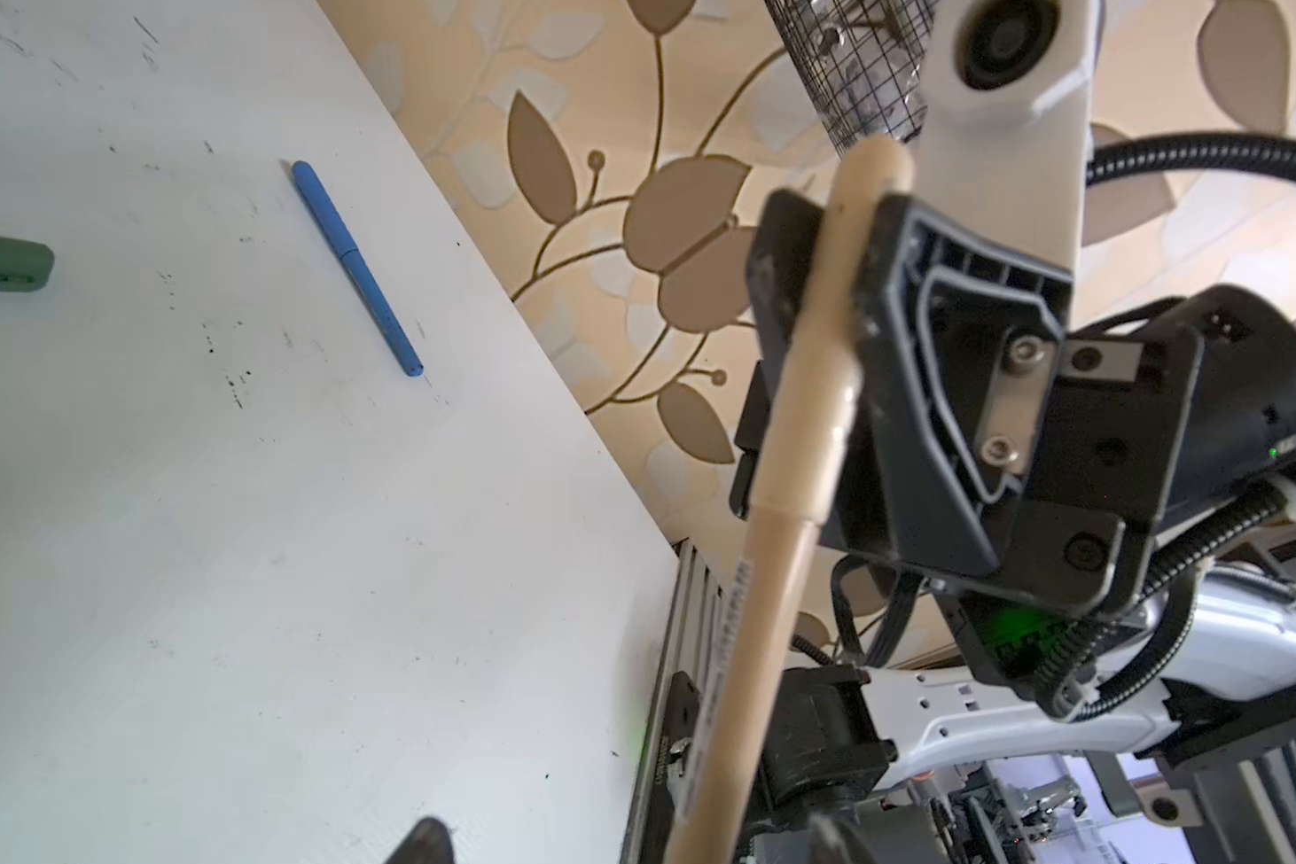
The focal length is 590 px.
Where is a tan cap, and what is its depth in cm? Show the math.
Position in the image: (825, 353)
Opposite edges: (787, 511), (886, 137)
Apparent size = sqrt((886 - 787)^2 + (511 - 137)^2) = 387 px
Real size: about 5.7 cm
Depth = focal length * real size / apparent size = 590 * 5.7 / 387 = 8.7 cm
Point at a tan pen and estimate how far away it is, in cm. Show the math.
Position in the image: (761, 629)
Opposite edges: (739, 564), (805, 581)
Apparent size = sqrt((805 - 739)^2 + (581 - 564)^2) = 68 px
Real size: about 1.1 cm
Depth = focal length * real size / apparent size = 590 * 1.1 / 68 = 9.5 cm
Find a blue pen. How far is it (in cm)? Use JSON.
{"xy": [355, 264], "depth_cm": 37.6}
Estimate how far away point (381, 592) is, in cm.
29.5
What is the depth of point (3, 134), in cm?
23.4
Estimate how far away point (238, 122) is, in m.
0.352
